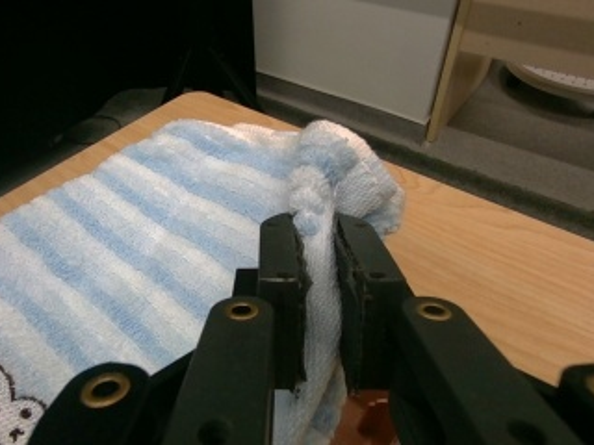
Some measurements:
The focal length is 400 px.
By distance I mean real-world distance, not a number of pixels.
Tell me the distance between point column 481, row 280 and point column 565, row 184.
Around 116.9 centimeters.
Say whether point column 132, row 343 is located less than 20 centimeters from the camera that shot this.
Yes.
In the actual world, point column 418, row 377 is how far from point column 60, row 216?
Around 13.0 centimeters.
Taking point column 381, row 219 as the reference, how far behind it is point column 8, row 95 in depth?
Around 96.1 centimeters.
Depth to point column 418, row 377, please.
Around 6.3 centimeters.
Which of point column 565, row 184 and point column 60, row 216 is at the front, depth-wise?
Point column 60, row 216.
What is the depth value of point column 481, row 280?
Around 28.5 centimeters.
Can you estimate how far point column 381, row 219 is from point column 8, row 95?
Around 132.6 centimeters.
